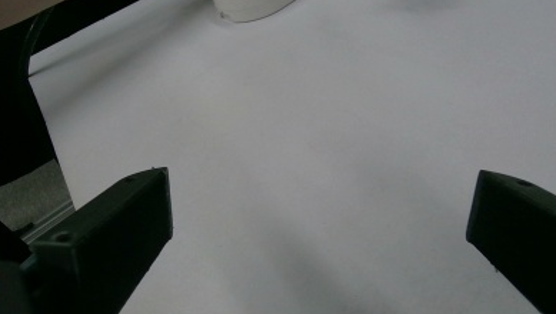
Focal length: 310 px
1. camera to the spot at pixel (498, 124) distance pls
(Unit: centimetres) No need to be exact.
Approximately 17 cm.
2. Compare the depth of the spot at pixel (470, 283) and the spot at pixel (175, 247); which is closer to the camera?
That would be the spot at pixel (470, 283).
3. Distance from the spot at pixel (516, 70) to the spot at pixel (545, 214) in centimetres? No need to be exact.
The distance is about 18 cm.
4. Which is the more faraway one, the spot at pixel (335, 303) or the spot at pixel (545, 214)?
My answer is the spot at pixel (335, 303).
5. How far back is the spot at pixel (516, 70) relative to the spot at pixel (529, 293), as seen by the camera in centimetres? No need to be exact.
By about 13 cm.
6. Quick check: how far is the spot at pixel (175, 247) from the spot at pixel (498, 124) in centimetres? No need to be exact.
Somewhere around 20 cm.
